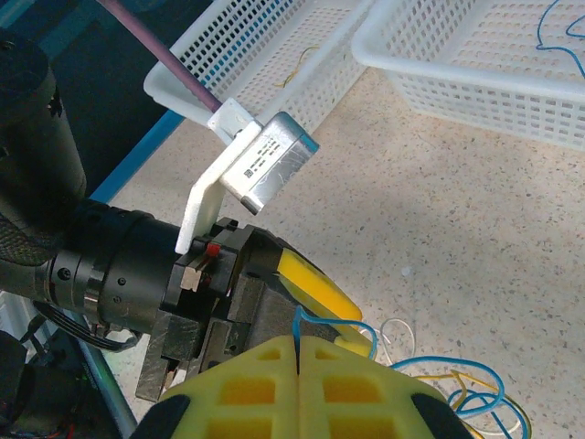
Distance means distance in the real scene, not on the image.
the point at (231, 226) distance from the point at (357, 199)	204 mm
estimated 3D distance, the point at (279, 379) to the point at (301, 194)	352 mm
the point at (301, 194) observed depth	416 mm
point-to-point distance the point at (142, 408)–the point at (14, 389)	115 mm
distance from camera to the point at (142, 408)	367 mm
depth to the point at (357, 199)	379 mm
